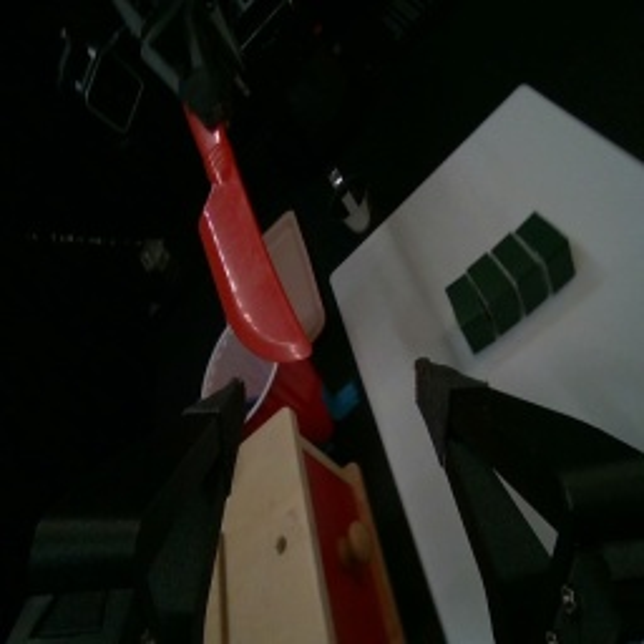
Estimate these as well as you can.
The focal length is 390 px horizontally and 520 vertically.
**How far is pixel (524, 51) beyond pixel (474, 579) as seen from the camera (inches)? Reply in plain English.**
The depth offset of pixel (524, 51) relative to pixel (474, 579) is 7.3 in.

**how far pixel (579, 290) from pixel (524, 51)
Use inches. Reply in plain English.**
The straight-line distance between pixel (579, 290) and pixel (524, 51) is 10.7 in.

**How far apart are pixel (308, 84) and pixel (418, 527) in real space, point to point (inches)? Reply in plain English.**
The direct distance between pixel (308, 84) and pixel (418, 527) works out to 20.4 in.

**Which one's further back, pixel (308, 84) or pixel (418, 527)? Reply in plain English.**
When pixel (308, 84) and pixel (418, 527) are compared by camera distance, the farther is pixel (308, 84).

